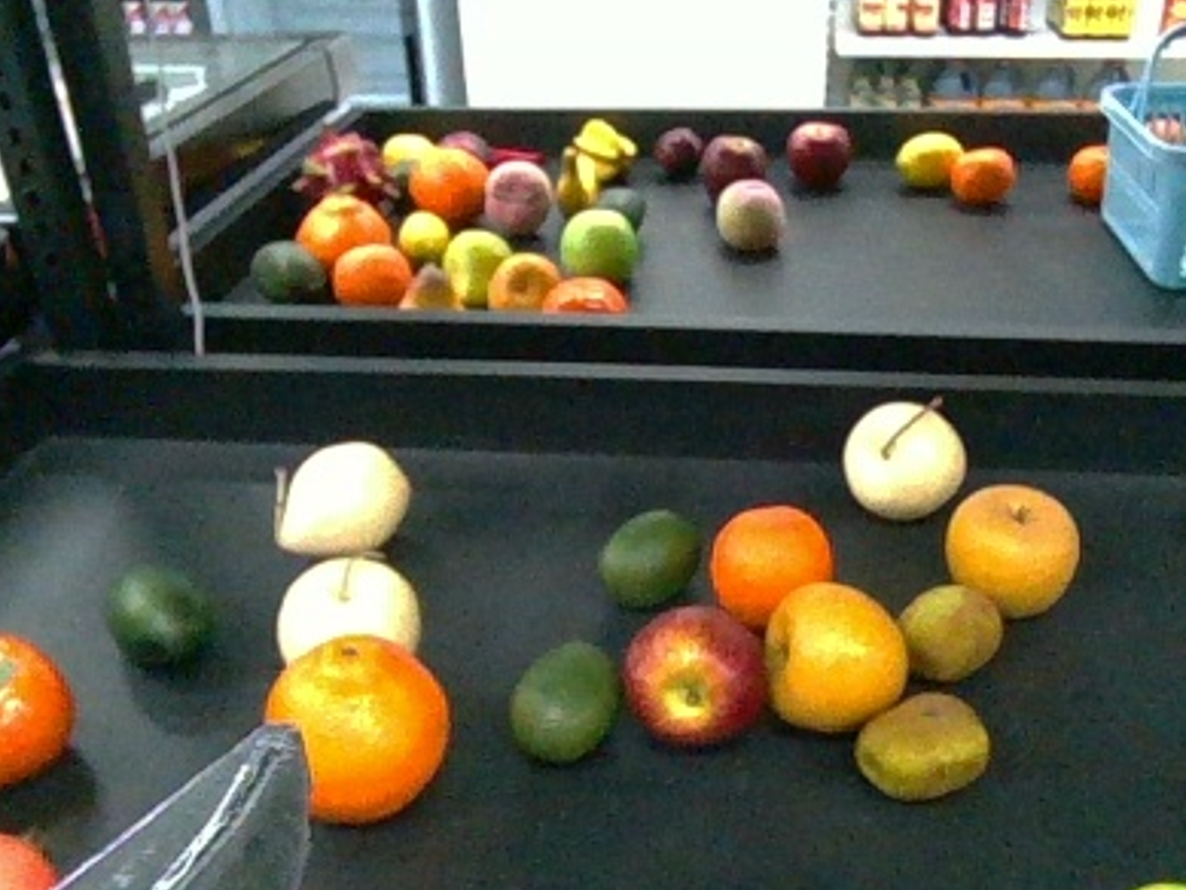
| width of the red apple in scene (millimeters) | 81 |
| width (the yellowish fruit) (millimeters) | 80 |
